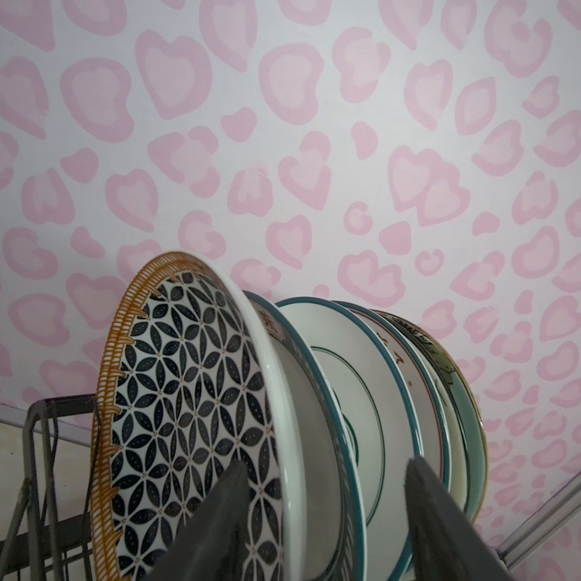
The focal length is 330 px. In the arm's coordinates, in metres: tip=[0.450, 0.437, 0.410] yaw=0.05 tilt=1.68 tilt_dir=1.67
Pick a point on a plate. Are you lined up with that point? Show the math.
Plate: pixel (193, 402)
Where the gripper would land, going straight down: (316, 493)
Gap right in the picture ≈ -0.050 m
Gap up in the picture ≈ 0.083 m
Picture right, in the arm's axes = (cos(yaw), sin(yaw)) = (cos(0.05), sin(0.05)) = (0.999, 0.050)
Picture up, in the arm's axes = (-sin(yaw), cos(yaw)) = (-0.050, 0.999)
Move = gap right * picture right + gap up * picture up = -0.050 * (0.999, 0.050) + 0.083 * (-0.050, 0.999) = (-0.054, 0.080) m
Goal = tip + move = (0.450, 0.437) + (-0.054, 0.080) = (0.396, 0.517) m
Length of the move = sqrt((-0.054)^2 + 0.080^2) = 0.097 m
Lined up (within 0.02 m)? 0.097 >= 0.02, so no
